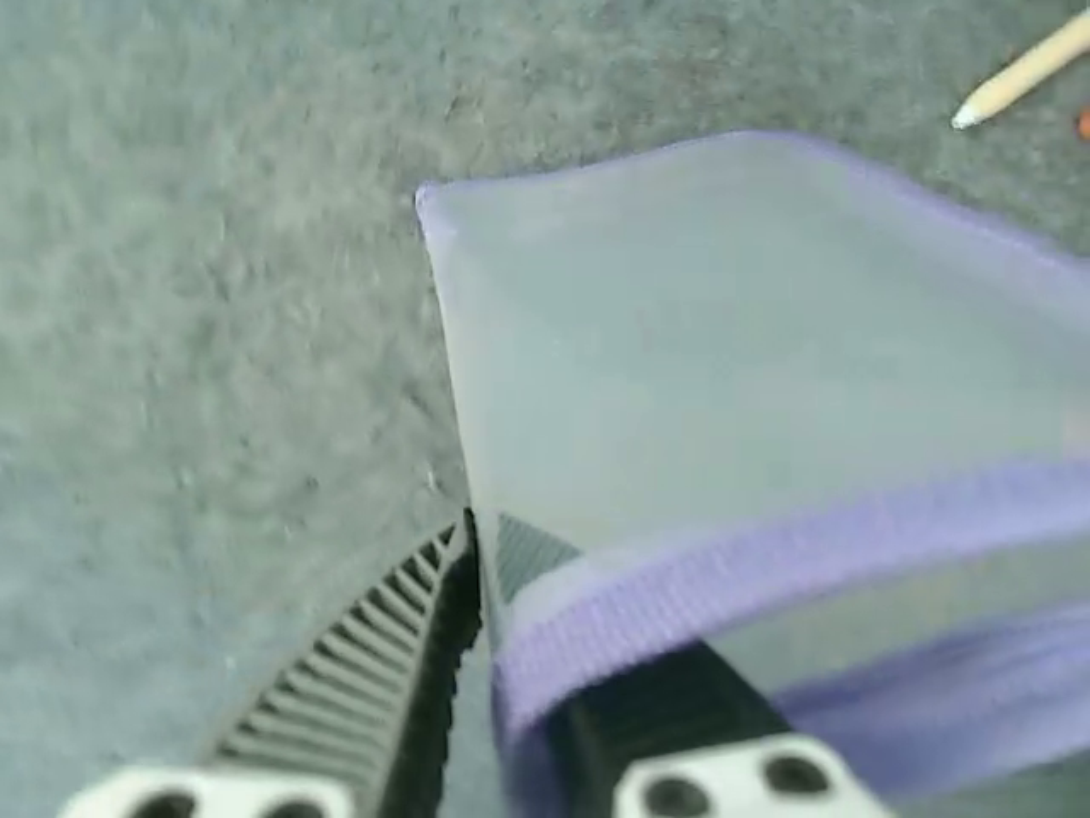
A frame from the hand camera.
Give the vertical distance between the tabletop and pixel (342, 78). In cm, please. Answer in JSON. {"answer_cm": 0.0}
